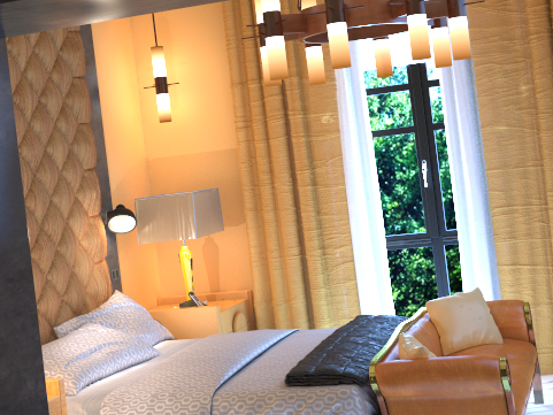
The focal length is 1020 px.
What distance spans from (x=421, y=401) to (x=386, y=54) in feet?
6.08

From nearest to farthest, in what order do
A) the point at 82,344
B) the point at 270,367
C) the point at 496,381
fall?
the point at 496,381 → the point at 270,367 → the point at 82,344

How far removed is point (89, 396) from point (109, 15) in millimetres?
2407

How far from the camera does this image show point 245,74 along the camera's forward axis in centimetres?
700

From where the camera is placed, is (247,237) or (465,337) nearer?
(465,337)

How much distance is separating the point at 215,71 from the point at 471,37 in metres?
1.84

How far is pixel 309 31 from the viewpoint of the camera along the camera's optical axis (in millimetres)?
4788

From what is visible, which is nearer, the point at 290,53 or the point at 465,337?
the point at 465,337

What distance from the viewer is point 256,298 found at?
7.04 meters

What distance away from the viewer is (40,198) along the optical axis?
584cm

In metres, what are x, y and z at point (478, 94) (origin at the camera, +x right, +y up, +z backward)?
(1.31, 0.73, -6.52)

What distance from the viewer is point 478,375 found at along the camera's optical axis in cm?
445

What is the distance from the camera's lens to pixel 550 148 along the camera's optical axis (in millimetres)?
6332

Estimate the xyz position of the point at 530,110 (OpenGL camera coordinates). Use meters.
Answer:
(1.62, 0.62, -6.44)

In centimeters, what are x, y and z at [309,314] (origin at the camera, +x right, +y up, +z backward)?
(23, -73, -701)

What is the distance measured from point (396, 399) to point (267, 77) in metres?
1.68

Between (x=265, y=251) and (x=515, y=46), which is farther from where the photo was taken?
(x=265, y=251)

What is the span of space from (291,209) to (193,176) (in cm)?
85

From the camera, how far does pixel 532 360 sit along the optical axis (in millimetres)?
5512

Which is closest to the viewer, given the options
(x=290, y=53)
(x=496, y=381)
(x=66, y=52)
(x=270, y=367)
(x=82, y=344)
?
(x=496, y=381)

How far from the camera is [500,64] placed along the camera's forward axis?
6.45 meters

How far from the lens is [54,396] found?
472 centimetres

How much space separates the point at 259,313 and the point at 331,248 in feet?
2.22
